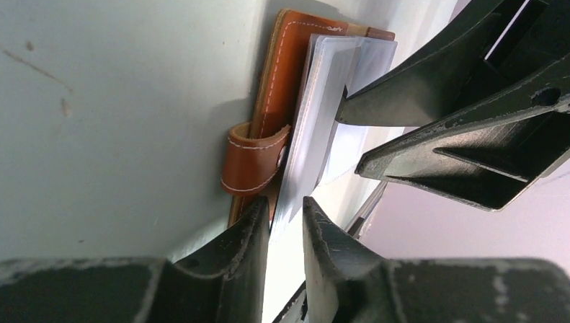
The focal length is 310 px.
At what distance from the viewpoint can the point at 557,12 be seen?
0.14 metres

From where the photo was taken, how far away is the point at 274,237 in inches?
6.25

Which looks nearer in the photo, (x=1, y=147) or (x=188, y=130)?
(x=1, y=147)

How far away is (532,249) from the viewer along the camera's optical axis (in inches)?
23.91

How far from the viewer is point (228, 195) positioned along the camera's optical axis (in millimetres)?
127

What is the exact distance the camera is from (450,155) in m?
0.15

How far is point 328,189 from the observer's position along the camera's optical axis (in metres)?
0.27

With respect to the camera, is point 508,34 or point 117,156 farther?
point 508,34

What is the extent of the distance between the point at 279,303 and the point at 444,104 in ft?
0.73

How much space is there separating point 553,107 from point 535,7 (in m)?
0.07

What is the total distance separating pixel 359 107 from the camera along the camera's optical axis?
176 mm

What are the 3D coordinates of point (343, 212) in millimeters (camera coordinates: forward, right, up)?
(388, 73, -64)

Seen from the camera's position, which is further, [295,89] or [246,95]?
[295,89]

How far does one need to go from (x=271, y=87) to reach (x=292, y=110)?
24 mm

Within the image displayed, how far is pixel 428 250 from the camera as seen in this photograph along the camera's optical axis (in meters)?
0.72

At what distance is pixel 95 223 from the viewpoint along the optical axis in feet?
0.25

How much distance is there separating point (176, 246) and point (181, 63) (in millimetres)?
65

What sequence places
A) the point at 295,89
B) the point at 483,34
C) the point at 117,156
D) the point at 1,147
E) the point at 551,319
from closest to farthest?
1. the point at 551,319
2. the point at 1,147
3. the point at 117,156
4. the point at 295,89
5. the point at 483,34

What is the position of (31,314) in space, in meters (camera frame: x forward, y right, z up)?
(0.030, -0.025, -0.015)

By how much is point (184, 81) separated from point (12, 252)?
53mm

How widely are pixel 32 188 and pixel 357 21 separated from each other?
0.536ft

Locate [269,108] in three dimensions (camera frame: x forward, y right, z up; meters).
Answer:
(0.119, -0.006, 0.020)

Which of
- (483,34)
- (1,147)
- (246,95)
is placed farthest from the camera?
(483,34)
